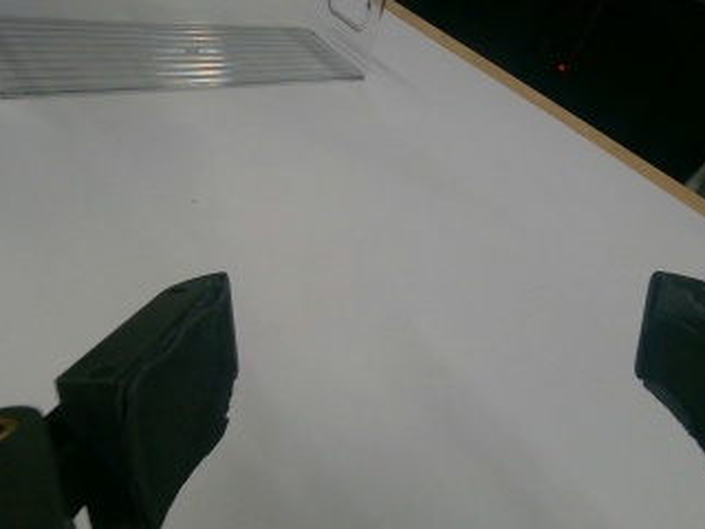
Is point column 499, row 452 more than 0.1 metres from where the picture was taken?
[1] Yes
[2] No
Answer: 1
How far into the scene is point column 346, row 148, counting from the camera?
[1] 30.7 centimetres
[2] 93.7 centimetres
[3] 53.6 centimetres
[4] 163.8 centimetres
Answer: 1
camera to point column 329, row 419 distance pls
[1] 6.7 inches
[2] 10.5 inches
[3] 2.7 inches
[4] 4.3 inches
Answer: 1
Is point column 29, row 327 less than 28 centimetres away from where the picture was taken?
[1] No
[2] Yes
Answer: 2
